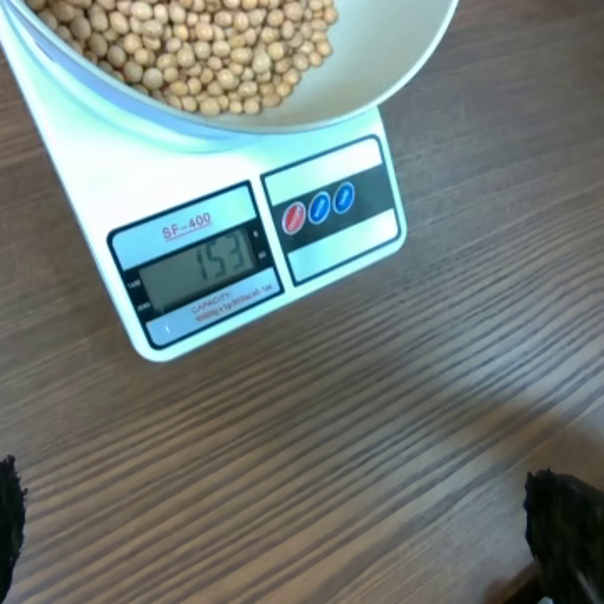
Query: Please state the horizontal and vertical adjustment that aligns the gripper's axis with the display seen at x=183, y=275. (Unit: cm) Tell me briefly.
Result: Shift 4.5 centimetres left and 2.2 centimetres down.
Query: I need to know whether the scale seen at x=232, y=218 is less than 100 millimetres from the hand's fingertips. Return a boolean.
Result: False
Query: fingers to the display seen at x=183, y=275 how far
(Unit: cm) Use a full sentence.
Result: The straight-line distance between the gripper tips and the display seen at x=183, y=275 is 15.6 centimetres.
